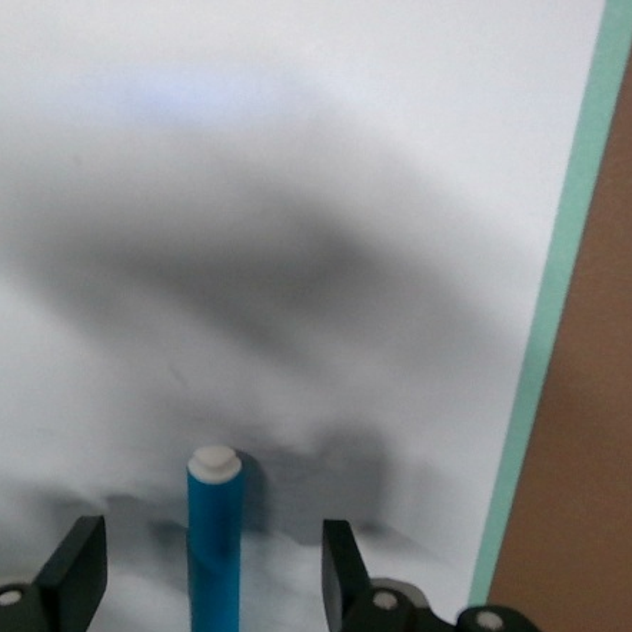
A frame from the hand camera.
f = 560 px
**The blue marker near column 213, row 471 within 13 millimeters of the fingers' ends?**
No

